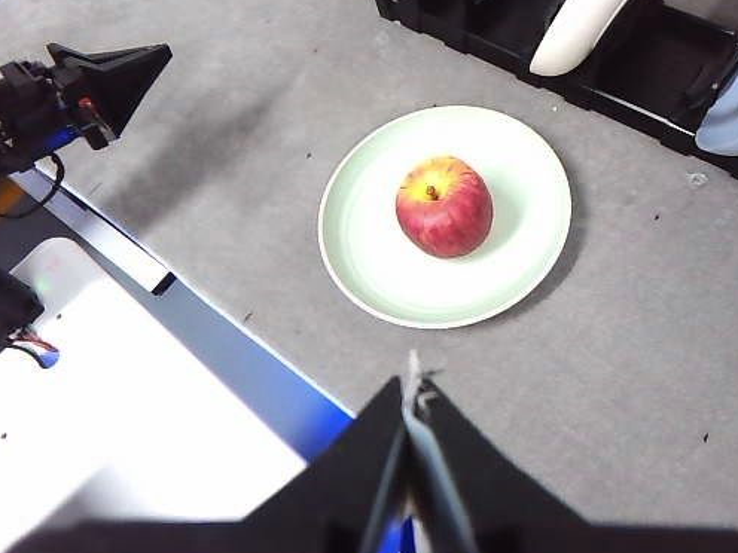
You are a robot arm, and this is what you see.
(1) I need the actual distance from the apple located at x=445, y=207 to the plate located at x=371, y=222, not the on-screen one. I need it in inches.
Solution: 3.9 in
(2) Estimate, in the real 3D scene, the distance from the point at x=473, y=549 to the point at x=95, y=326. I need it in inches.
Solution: 22.6 in
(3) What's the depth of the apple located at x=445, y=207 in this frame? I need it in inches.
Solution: 18.5 in
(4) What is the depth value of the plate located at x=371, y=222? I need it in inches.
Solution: 21.8 in
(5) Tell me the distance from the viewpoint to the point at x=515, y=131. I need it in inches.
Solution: 21.2 in
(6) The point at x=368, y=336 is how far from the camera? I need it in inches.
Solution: 20.4 in
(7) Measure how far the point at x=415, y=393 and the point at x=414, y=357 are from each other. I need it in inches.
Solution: 13.2 in
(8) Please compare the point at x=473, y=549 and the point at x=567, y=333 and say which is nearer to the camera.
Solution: the point at x=473, y=549
